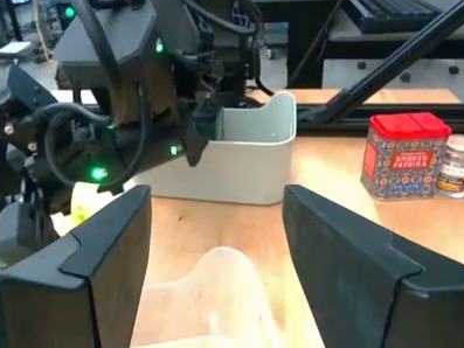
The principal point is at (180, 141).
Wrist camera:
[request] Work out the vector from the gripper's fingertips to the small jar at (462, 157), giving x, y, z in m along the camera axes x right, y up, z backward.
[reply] (0.272, 0.003, -0.266)
